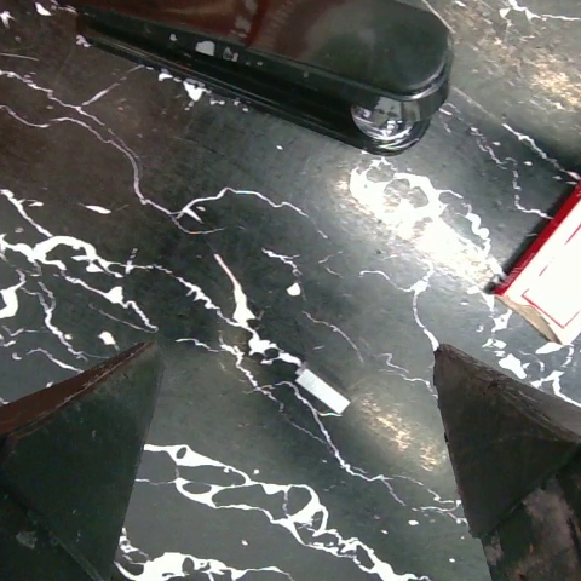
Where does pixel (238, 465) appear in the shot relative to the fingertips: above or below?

Below

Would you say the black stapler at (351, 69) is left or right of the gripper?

Right

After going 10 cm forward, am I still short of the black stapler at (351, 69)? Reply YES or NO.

NO

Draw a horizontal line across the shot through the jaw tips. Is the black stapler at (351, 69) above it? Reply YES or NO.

YES

